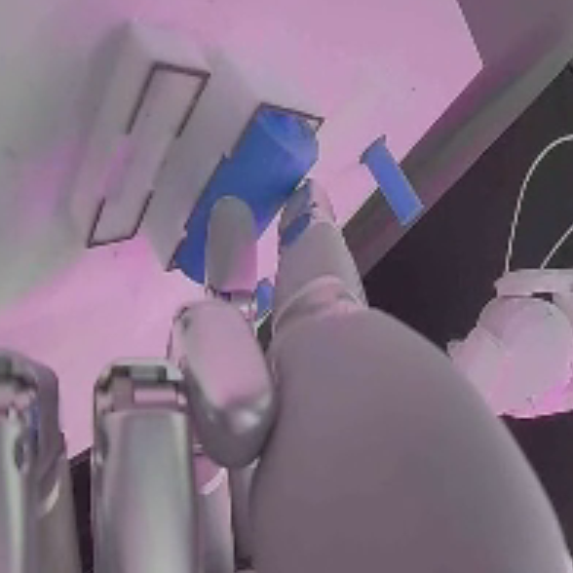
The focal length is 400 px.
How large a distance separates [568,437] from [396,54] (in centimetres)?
101.8

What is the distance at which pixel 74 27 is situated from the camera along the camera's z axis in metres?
0.073

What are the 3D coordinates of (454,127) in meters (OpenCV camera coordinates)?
(0.157, -0.123, 0.345)

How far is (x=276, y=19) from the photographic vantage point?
110 mm

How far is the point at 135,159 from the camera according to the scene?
102 mm

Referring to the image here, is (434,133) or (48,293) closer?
(48,293)

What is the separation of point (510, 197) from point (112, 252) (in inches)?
27.60

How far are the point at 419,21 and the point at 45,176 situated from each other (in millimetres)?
157

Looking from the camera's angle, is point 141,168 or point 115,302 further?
point 115,302

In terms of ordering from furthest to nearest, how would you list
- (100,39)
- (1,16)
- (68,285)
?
1. (68,285)
2. (100,39)
3. (1,16)

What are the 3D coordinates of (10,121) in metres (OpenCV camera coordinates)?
(-0.064, -0.032, 0.077)

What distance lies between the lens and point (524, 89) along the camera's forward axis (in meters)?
0.439

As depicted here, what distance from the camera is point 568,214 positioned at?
24.24 inches

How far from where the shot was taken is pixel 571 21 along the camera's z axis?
1.089 ft

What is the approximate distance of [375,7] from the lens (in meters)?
0.134

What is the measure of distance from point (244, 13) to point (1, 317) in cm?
11.4

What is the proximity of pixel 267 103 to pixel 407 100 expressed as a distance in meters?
0.141

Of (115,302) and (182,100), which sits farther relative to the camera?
(115,302)

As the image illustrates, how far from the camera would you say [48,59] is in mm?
73

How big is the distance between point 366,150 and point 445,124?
0.472 feet

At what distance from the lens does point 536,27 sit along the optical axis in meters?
0.274

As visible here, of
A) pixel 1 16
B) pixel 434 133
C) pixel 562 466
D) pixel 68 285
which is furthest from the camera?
pixel 562 466

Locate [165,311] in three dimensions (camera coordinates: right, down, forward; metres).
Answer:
(-0.069, 0.011, 0.220)
